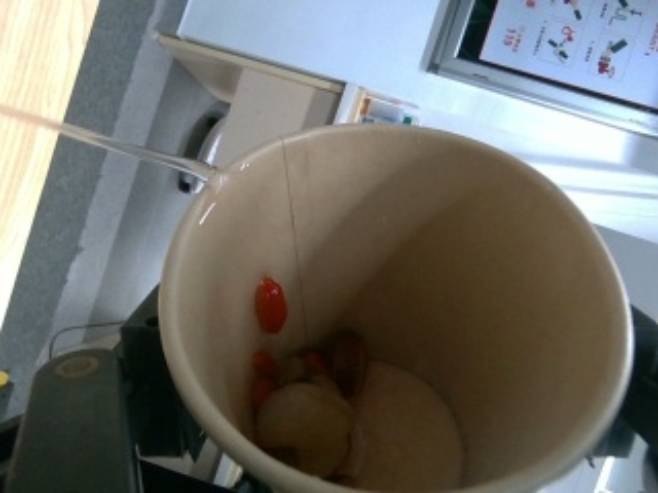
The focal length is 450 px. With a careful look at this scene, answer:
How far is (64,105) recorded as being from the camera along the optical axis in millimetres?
429

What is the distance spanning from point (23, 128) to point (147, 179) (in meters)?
1.392

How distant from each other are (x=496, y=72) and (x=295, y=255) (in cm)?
144.4

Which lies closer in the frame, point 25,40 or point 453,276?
point 453,276

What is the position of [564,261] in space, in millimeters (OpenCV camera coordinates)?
(43, 3, 82)

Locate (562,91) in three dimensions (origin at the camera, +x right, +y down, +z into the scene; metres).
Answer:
(0.700, -0.465, 1.329)

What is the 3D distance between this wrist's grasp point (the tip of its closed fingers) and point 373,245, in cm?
1.1

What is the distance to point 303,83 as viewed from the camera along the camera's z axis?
4.735 ft

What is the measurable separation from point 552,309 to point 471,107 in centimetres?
141.2

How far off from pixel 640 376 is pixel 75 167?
59.83 inches

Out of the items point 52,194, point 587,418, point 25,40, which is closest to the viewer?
point 587,418

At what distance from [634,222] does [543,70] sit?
85.0 cm

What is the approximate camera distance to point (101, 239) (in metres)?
1.560

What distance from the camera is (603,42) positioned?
1308 mm

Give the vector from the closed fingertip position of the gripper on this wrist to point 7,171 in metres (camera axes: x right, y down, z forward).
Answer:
(-0.293, -0.073, 0.279)

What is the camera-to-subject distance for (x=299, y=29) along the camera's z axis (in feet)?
4.680

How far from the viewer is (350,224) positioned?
11.3 cm

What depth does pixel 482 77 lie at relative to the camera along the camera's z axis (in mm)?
1355

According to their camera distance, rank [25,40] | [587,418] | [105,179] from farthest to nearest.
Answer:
[105,179] > [25,40] > [587,418]

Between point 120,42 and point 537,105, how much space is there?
1.274m

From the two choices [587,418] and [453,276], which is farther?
[453,276]

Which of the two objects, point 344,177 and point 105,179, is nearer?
point 344,177

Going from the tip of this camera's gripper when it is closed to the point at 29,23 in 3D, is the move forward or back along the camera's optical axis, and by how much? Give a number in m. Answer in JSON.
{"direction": "forward", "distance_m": 0.254}

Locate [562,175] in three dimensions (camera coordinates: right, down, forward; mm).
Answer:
(816, -248, 1553)

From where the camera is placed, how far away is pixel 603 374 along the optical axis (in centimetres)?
6.5

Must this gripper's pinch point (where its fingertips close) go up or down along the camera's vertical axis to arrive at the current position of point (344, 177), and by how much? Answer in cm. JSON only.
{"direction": "up", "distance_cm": 2.2}

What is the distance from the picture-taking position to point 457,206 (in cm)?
10.2
